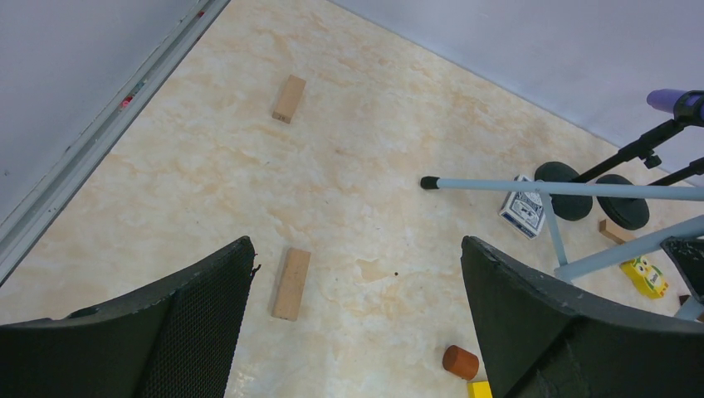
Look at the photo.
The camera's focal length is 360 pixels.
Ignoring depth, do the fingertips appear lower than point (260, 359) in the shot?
no
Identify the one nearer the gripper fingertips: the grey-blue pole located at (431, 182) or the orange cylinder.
the orange cylinder
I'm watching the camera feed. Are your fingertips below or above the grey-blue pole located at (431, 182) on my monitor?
below
